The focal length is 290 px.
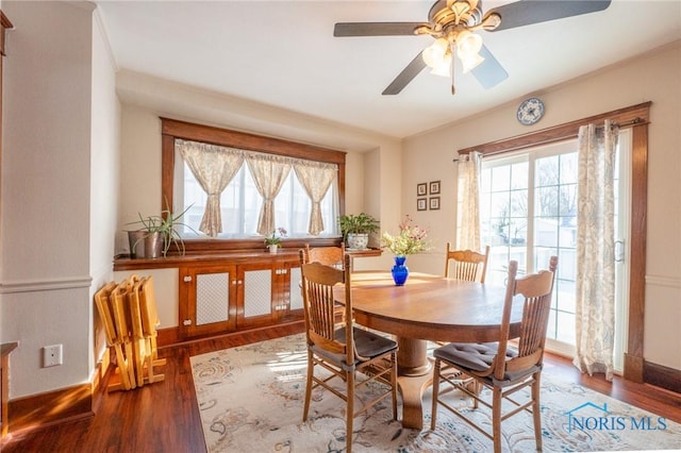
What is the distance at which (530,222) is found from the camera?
10.3 feet

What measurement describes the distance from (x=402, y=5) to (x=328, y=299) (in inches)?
73.3

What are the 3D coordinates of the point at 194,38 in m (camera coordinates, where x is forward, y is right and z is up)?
(2.20, -1.11, 1.42)

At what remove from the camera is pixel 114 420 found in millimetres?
1810

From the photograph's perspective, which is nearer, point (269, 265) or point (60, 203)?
point (60, 203)

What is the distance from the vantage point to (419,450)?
5.23 ft

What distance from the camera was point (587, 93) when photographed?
2.64 m

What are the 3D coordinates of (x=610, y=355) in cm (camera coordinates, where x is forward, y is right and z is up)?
(239, 222, -106)

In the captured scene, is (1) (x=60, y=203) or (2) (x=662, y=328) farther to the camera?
(2) (x=662, y=328)

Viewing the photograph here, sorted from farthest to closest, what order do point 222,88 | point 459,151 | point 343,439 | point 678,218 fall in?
point 459,151
point 222,88
point 678,218
point 343,439

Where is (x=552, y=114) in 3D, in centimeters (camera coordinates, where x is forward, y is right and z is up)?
(288, 210, 111)

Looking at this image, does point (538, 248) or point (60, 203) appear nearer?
point (60, 203)

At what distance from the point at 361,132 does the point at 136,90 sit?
2704mm

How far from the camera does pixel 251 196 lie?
387 cm

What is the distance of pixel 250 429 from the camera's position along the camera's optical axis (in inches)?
69.4

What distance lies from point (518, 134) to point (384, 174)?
1.89m

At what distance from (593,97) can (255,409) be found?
12.4ft

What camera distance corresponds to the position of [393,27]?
5.04 ft

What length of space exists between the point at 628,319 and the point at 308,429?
270cm

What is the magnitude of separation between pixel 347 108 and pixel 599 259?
9.57 ft

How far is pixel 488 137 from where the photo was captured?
3.46 metres

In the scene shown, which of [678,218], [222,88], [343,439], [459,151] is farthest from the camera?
[459,151]

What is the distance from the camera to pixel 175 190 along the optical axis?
3.35 m
